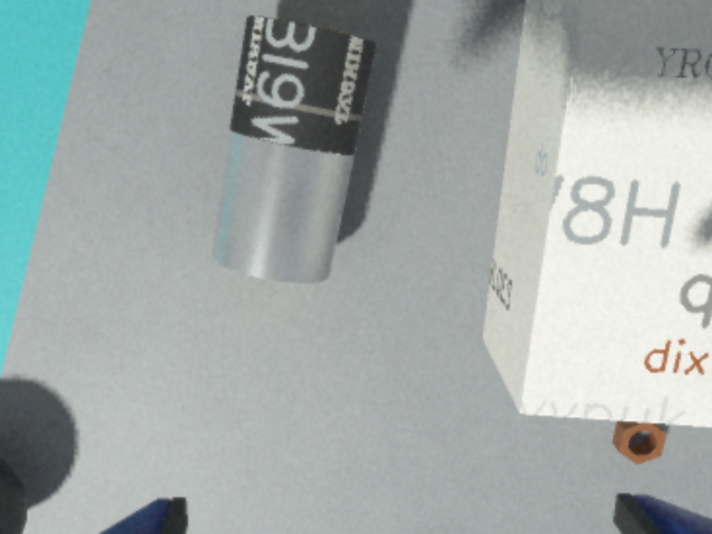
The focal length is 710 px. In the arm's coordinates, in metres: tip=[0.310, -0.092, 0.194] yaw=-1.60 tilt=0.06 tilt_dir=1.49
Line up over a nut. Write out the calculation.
Nut: at (643, 449)
Where the gripper would land: (382, 312)
Error right in the picture ≈ 0.081 m
Error up in the picture ≈ -0.044 m
Picture right, in the arm's axes = (cos(yaw), sin(yaw)) = (cos(-1.60), sin(-1.60)) = (-0.029, -1.000)
Picture up, in the arm's axes = (-sin(yaw), cos(yaw)) = (1.000, -0.029)
Move = error right × picture right + error up × picture up = 0.081 × (-0.029, -1.000) + (-0.044) × (1.000, -0.029) = (-0.046, -0.080) m
New position = tip + move = (0.310, -0.092) + (-0.046, -0.080) = (0.264, -0.172) m
Length of the move = √((-0.046)² + (-0.080)²) = 0.092 m
Lined up already (within 0.02 m)? 0.092 ≥ 0.02, so no
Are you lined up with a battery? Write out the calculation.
Battery: at (290, 148)
Where the gripper would land: (382, 312)
Error right in the picture ≈ -0.023 m
Error up in the picture ≈ 0.050 m
Picture right, in the arm's axes = (cos(yaw), sin(yaw)) = (cos(-1.60), sin(-1.60)) = (-0.029, -1.000)
Picture up, in the arm's axes = (-sin(yaw), cos(yaw)) = (1.000, -0.029)
Move = error right × picture right + error up × picture up = -0.023 × (-0.029, -1.000) + 0.050 × (1.000, -0.029) = (0.051, 0.022) m
New position = tip + move = (0.310, -0.092) + (0.051, 0.022) = (0.361, -0.070) m
Length of the move = √(0.051² + 0.022²) = 0.056 m
Lined up (within 0.02 m)? 0.056 ≥ 0.02, so no
